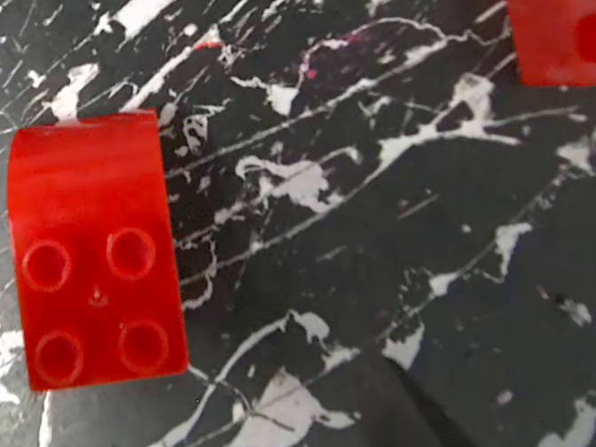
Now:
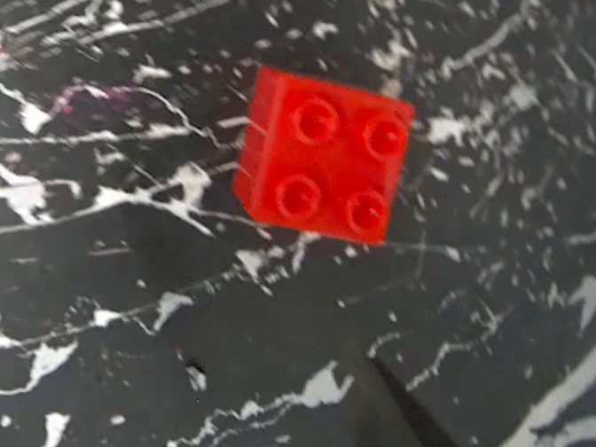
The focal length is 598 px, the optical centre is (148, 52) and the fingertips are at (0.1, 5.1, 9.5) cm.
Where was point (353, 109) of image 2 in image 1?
out of view
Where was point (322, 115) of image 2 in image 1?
out of view
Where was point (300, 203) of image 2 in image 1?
out of view
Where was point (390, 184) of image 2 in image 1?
out of view
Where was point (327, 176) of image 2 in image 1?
out of view
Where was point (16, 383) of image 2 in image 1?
[375, 397]
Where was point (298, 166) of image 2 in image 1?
out of view
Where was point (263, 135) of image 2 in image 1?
[536, 2]
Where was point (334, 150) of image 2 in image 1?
out of view
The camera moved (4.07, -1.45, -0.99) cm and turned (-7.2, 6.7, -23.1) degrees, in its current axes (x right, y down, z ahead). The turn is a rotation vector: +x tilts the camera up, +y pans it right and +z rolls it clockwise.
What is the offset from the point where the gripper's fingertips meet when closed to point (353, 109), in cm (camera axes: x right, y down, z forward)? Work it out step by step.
Same point in image 1: out of view, so can't triangulate
Estimated depth ~ 13.5 cm
Right of the camera = (x - centre x) * depth / focal length = (353 - 148) * 13.5 / 598 = 4.6 cm
Down from the camera = (y - centre y) * depth / focal length = (109 - 52) * 13.5 / 598 = 1.3 cm
Offset = (right, down, depth) - fingertips = (4.6, 1.3, 13.5) - (0.1, 5.1, 9.5) = (4.5, -3.8, 4.0) cm
Between the fingers? no
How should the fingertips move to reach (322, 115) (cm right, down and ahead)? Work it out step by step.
Same point in image 1: out of view, so can't triangulate
Estimated depth ~ 13.3 cm
Right of the camera = (x - centre x) * depth / focal length = (322 - 148) * 13.3 / 598 = 3.9 cm
Down from the camera = (y - centre y) * depth / focal length = (115 - 52) * 13.3 / 598 = 1.4 cm
Offset = (right, down, depth) - fingertips = (3.9, 1.4, 13.3) - (0.1, 5.1, 9.5) = (3.8, -3.7, 3.8) cm
Between the fingers? no
